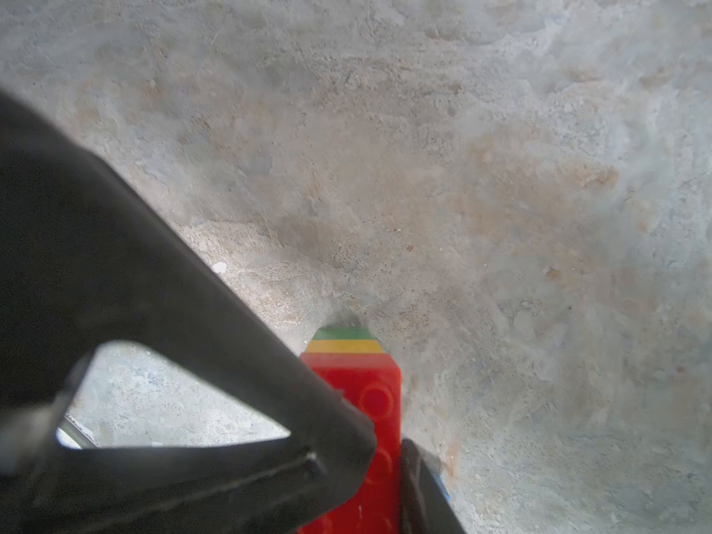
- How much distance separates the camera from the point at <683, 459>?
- 0.186 metres
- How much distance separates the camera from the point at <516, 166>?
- 0.193 metres
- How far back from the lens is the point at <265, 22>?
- 0.194 metres
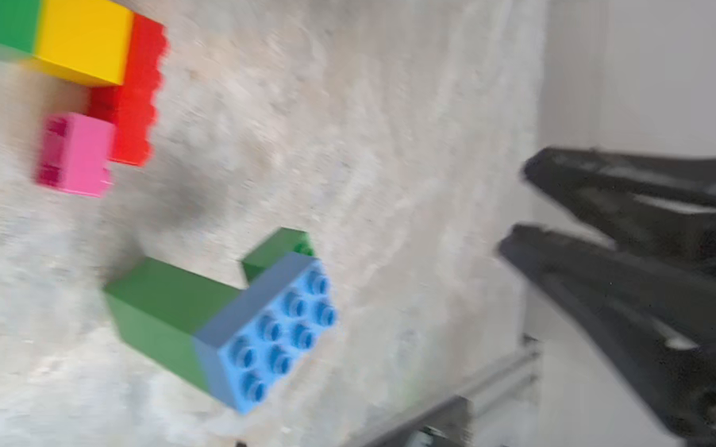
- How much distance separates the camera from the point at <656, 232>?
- 0.170 metres
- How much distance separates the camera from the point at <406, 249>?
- 0.484 metres
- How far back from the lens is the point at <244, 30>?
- 0.298 metres
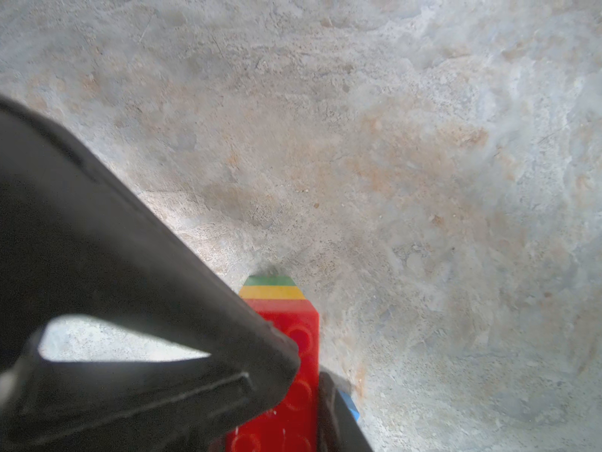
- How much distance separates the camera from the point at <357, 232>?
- 0.192 metres
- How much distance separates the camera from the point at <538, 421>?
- 0.201 metres
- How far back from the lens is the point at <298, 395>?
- 0.076 metres
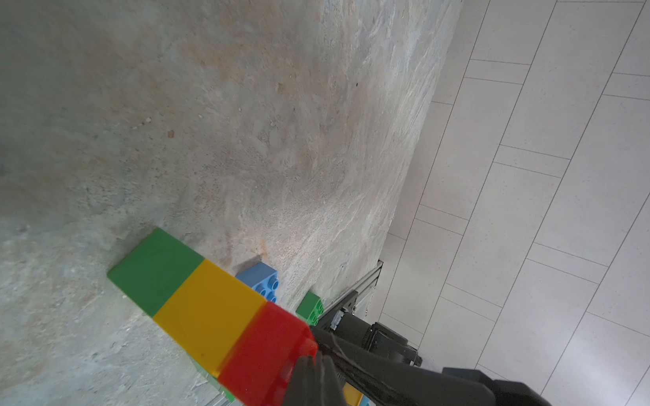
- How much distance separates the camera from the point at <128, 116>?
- 0.108 metres
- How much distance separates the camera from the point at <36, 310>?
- 0.099 metres
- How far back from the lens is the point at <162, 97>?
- 0.118 metres
